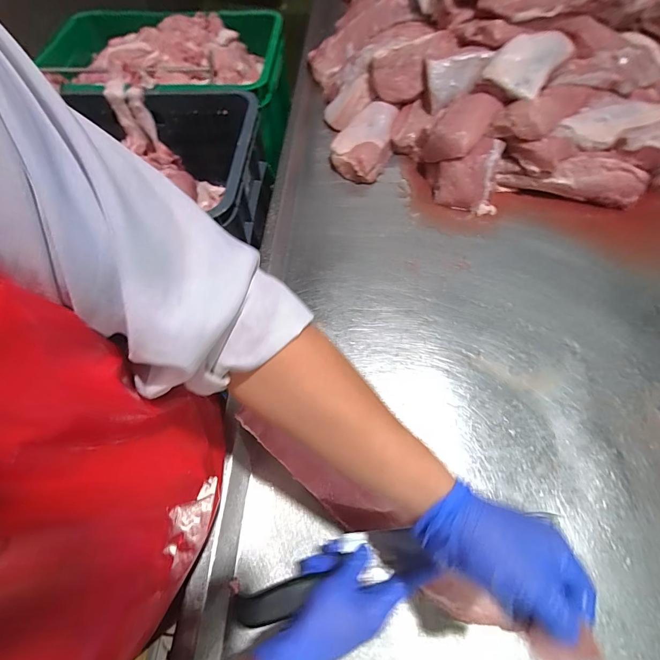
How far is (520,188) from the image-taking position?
793 millimetres

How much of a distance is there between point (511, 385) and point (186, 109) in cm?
81.8

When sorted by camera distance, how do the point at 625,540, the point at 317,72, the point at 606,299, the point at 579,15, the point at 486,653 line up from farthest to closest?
the point at 317,72 > the point at 579,15 > the point at 606,299 > the point at 625,540 > the point at 486,653

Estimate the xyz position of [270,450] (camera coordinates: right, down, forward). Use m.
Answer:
(-0.081, 0.164, 0.482)

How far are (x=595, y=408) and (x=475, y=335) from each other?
203 millimetres

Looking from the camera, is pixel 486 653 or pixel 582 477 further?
pixel 582 477

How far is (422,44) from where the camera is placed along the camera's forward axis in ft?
2.765

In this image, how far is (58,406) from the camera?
0.195 meters

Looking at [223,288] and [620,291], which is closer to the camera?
[223,288]

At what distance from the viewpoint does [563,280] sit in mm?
673

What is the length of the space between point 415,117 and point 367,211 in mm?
287

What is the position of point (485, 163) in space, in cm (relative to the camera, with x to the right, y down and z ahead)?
(31.8, -34.3, 72.4)

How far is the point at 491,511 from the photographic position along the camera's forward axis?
26.5cm

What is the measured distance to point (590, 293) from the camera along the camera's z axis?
0.656 m

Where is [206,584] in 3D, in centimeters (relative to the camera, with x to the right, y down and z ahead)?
(-14.7, 30.3, 41.9)

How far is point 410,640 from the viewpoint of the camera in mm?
403

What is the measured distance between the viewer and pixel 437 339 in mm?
607

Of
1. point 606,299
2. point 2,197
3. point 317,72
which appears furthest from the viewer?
point 317,72

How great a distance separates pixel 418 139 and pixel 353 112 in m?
0.193

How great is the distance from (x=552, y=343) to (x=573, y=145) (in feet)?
1.502

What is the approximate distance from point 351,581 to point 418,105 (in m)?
0.986

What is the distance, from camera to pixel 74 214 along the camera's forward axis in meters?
0.181

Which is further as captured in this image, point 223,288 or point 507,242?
point 507,242
